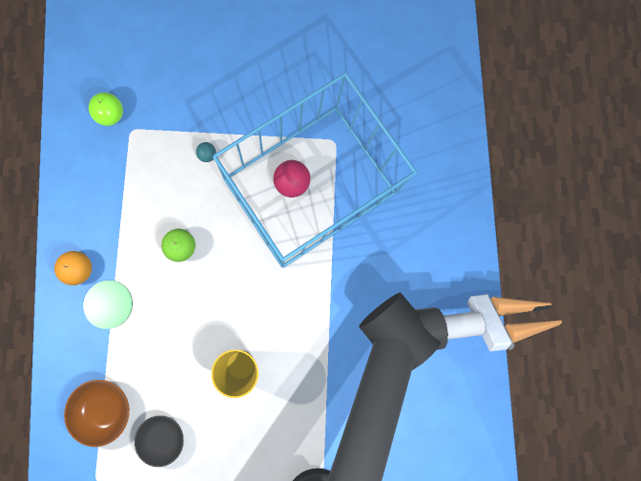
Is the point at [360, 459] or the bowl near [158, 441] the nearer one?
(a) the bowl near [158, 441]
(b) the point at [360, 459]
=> (b) the point at [360, 459]
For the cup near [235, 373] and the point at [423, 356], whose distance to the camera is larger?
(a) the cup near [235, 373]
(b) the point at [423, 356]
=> (a) the cup near [235, 373]
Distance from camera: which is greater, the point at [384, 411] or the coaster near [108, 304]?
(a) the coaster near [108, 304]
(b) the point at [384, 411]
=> (a) the coaster near [108, 304]
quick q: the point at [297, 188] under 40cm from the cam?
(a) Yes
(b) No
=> (b) No
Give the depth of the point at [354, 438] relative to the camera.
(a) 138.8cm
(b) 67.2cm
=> (b) 67.2cm
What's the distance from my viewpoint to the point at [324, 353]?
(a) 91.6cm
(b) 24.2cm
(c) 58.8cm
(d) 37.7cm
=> (a) 91.6cm
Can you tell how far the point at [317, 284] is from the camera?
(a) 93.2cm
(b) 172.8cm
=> (a) 93.2cm
